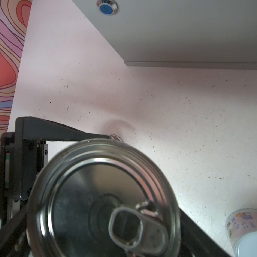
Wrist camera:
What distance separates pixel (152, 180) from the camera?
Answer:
8.2 cm
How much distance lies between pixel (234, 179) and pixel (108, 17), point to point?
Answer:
30.4 cm
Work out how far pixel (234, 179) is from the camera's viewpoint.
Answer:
27.4 cm
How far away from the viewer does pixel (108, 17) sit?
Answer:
19.2 cm
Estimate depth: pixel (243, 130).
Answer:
27.3 cm
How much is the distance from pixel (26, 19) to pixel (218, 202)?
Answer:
86.0 cm
